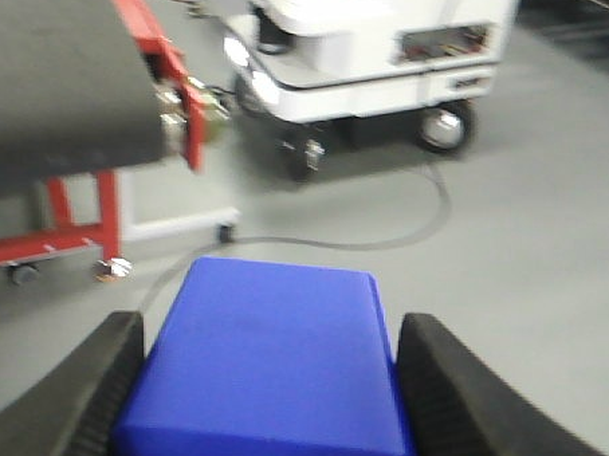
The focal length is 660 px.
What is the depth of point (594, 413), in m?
1.378
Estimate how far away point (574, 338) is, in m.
1.543
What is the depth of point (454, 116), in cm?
204.3
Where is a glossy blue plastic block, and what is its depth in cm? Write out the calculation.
Position in the image: (262, 428)
Edge pixels: (130, 399), (399, 399)
Apparent size = 399 − 130 = 269 px
True size ≈ 4.2 cm
Distance = focal length × true size ÷ apparent size = 660 × 4.2 ÷ 269 = 10.3 cm
